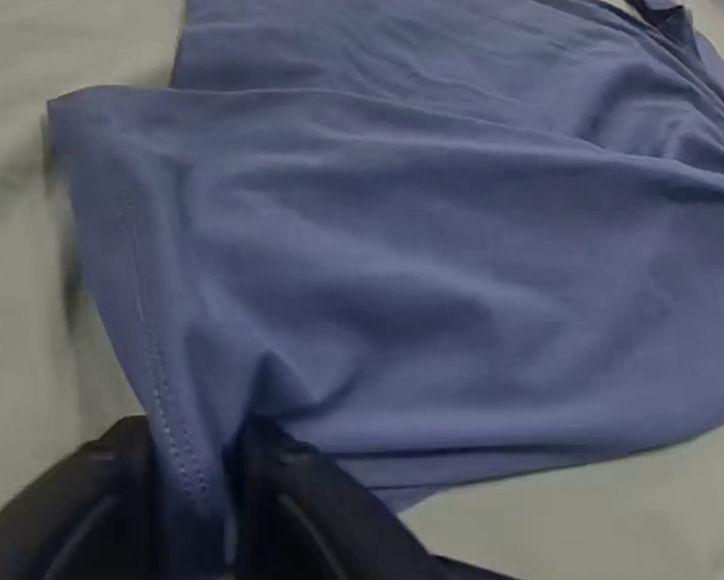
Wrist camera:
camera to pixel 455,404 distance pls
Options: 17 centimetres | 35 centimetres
17 centimetres
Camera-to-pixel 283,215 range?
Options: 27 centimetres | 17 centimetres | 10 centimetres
17 centimetres
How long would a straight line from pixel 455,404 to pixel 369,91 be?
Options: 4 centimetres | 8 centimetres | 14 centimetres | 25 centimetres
14 centimetres
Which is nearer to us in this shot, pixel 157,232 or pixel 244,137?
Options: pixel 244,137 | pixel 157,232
pixel 157,232
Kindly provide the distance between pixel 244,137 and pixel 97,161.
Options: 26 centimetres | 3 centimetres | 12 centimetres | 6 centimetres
6 centimetres
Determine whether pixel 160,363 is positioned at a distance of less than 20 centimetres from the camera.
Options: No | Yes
Yes
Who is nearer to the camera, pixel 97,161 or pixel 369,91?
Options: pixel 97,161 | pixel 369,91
pixel 97,161
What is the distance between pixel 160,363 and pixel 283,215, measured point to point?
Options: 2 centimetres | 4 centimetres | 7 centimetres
7 centimetres
